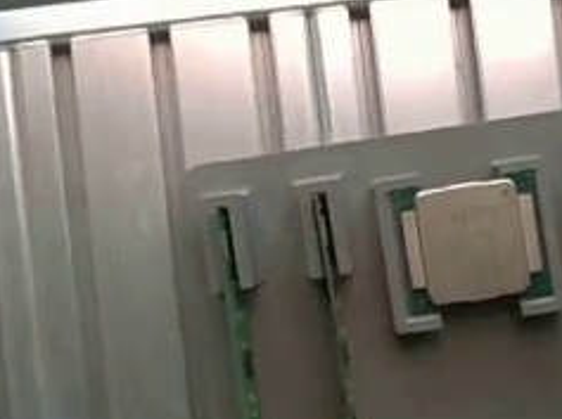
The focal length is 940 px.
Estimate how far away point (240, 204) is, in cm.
34.0
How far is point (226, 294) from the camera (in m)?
0.337
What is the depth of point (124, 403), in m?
0.366
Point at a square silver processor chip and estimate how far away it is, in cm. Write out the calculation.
Position in the image: (470, 233)
Opposite edges: (405, 252), (536, 231)
Size in pixels = √((536 − 405)² + (252 − 231)²) = 133 px
True size ≈ 4.9 cm
Depth = focal length × true size ÷ size in pixels = 940 × 4.9 ÷ 133 = 34.6 cm
